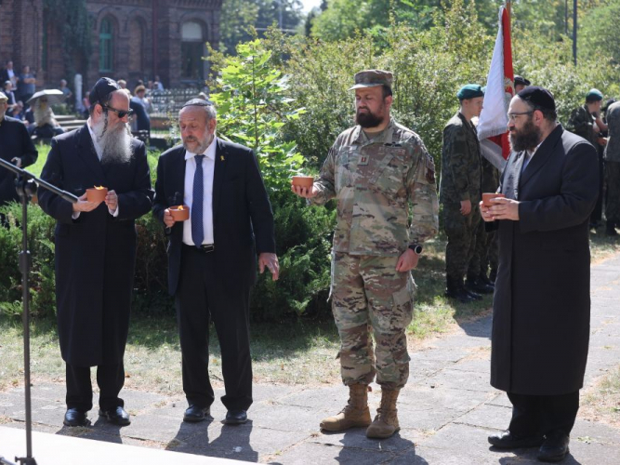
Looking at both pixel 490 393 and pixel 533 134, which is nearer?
pixel 533 134

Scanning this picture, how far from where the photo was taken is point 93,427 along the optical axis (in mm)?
5987

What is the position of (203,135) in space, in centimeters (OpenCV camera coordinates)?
(-66, -60, 601)

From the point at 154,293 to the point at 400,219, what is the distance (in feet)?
13.3

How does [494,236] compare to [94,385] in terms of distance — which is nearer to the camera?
[94,385]

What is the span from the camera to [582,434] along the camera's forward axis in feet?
18.8

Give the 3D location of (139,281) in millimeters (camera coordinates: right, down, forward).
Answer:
(-1604, 460, 9160)

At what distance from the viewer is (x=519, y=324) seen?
17.7 ft

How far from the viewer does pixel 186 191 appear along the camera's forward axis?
6.08 meters

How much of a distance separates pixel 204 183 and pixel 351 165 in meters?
0.95

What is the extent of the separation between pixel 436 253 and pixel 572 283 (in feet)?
24.6

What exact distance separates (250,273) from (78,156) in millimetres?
1305

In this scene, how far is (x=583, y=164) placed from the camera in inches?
206

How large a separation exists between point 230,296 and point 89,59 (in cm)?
4269

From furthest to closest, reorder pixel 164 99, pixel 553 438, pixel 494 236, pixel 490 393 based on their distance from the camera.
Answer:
pixel 164 99, pixel 494 236, pixel 490 393, pixel 553 438

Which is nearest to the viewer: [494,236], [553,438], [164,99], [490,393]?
[553,438]

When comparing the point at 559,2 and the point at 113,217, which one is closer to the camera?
the point at 113,217

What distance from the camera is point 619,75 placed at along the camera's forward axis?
903 inches

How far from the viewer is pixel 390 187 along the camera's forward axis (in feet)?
18.6

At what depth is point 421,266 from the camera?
39.2 ft

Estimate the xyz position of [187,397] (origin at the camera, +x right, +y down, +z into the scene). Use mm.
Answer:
(-778, 1046, 6162)

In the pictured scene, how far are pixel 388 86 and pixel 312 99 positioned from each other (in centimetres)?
635

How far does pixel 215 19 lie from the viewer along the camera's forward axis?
178ft
